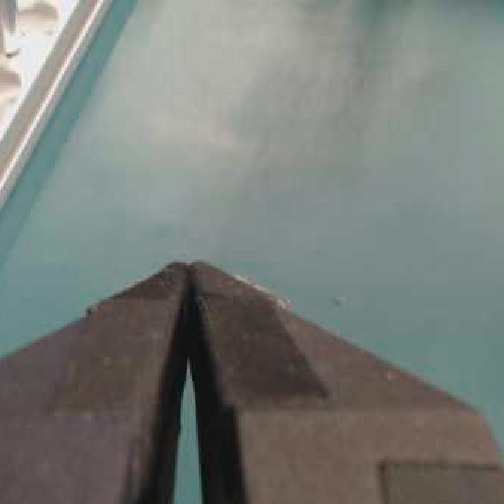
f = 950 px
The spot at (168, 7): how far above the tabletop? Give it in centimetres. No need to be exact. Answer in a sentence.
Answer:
It's 0 centimetres up.
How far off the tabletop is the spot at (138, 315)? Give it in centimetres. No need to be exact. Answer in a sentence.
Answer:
Its height is 17 centimetres.
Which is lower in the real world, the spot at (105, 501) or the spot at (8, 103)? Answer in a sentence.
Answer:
It's the spot at (8, 103).
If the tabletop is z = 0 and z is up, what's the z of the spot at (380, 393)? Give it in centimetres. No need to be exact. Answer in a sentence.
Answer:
It's 18 centimetres up.
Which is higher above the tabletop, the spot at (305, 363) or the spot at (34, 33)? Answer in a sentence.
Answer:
It's the spot at (305, 363).
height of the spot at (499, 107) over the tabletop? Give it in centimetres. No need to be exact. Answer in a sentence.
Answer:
Its height is 0 centimetres.
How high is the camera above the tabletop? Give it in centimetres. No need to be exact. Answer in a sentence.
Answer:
It's 25 centimetres up.
